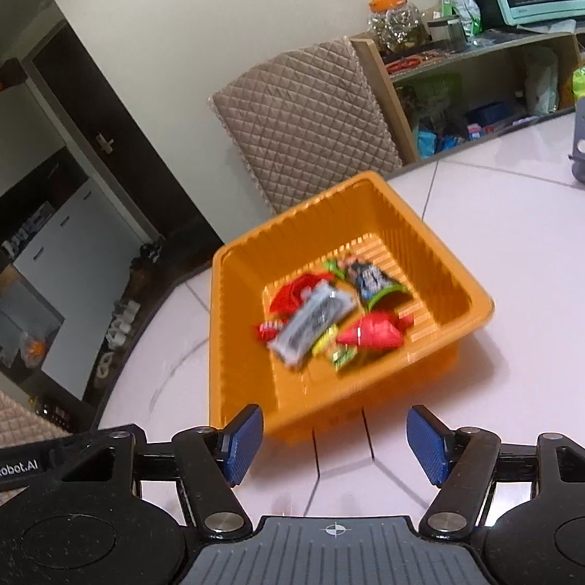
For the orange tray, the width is 0.22 m.
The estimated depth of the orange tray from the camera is 0.44 m.
